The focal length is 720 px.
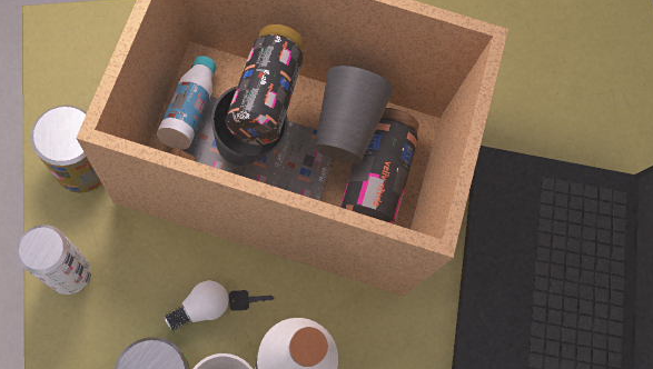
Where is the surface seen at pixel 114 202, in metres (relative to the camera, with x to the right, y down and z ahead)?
(-0.266, 0.023, 0.894)

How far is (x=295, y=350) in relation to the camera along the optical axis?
571mm

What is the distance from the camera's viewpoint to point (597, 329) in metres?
0.90

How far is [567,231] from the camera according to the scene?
94.0cm

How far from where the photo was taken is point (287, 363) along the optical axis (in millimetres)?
629

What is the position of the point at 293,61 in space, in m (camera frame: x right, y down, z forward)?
(-0.037, -0.135, 0.797)

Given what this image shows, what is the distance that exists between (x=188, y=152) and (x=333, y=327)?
28.3 centimetres

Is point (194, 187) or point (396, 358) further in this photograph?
point (396, 358)

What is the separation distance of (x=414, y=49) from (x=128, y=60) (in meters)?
0.32

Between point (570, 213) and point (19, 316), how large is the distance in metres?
1.28

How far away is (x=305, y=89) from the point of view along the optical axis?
0.97 meters

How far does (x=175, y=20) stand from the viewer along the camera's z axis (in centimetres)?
86.5

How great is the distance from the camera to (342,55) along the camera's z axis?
0.90 metres

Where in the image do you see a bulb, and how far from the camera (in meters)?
(199, 305), 0.828 meters

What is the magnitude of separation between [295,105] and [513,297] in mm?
369

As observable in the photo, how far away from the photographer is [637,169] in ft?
3.25
